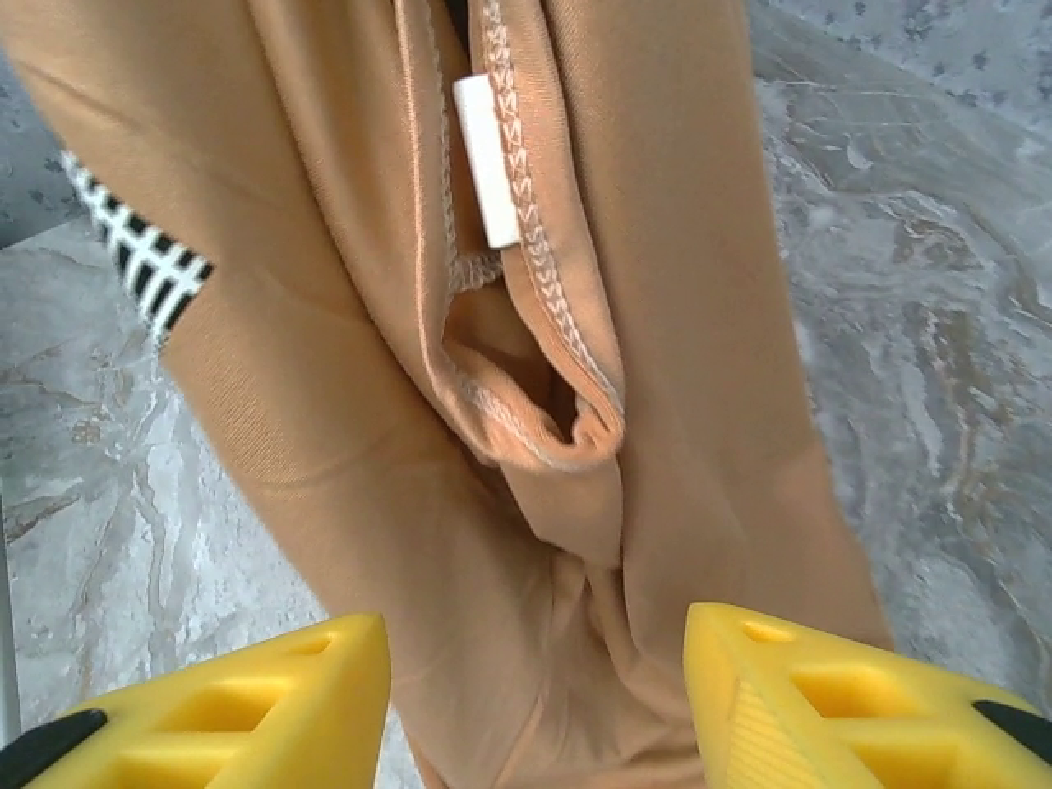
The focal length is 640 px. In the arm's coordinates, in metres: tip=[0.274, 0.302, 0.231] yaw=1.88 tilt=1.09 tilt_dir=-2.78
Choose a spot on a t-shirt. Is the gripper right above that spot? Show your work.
T-shirt: at (495, 413)
Where the gripper would land: below the image
Offset right in the image ≈ -0.006 m
Offset up in the image ≈ 0.038 m
Image right, in the arm's axes = (cos(yaw), sin(yaw)) = (cos(1.88), sin(1.88)) = (-0.304, 0.953)
Image up, in the arm's axes = (-sin(yaw), cos(yaw)) = (-0.953, -0.304)
Move = offset right · image right + offset up · image up = -0.006 · (-0.304, 0.953) + 0.038 · (-0.953, -0.304) = (-0.034, -0.017) m
Target = tip + move = (0.274, 0.302) + (-0.034, -0.017) = (0.240, 0.285) m
Length of the move = √((-0.034)² + (-0.017)²) = 0.038 m
Lined up (within 0.02 m)? 0.038 ≥ 0.02, so no
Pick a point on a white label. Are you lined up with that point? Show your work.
White label: at (485, 161)
Where the gripper would land: below the image
Offset right in the image ≈ -0.003 m
Offset up in the image ≈ 0.061 m
Image right, in the arm's axes = (cos(yaw), sin(yaw)) = (cos(1.88), sin(1.88)) = (-0.304, 0.953)
Image up, in the arm's axes = (-sin(yaw), cos(yaw)) = (-0.953, -0.304)
Move = offset right · image right + offset up · image up = -0.003 · (-0.304, 0.953) + 0.061 · (-0.953, -0.304) = (-0.057, -0.021) m
Target = tip + move = (0.274, 0.302) + (-0.057, -0.021) = (0.217, 0.281) m
Length of the move = √((-0.057)² + (-0.021)²) = 0.061 m
Lined up (within 0.02 m)? 0.061 ≥ 0.02, so no
